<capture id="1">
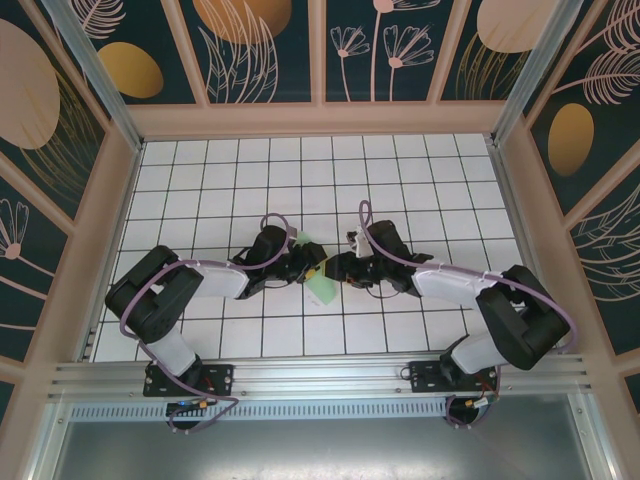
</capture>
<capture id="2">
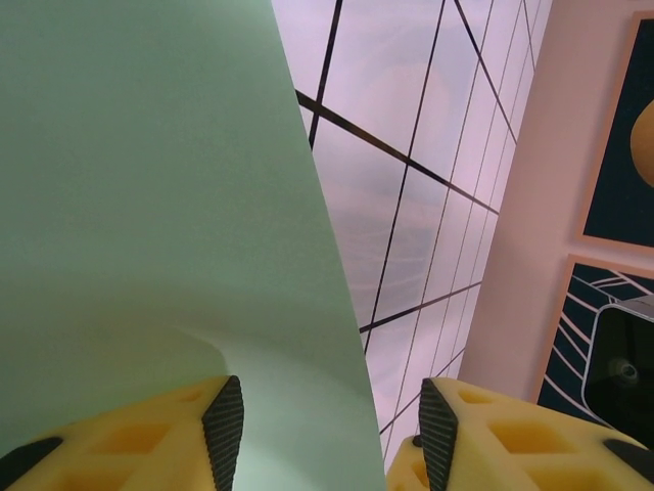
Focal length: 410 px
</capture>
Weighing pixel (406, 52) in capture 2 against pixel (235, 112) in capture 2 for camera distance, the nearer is pixel (235, 112) in capture 2.
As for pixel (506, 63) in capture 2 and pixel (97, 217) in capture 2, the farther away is pixel (506, 63) in capture 2.
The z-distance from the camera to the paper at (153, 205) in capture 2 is 99 mm.
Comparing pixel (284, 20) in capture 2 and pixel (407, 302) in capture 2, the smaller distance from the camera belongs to pixel (284, 20) in capture 2.
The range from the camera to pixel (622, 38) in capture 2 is 560 mm.
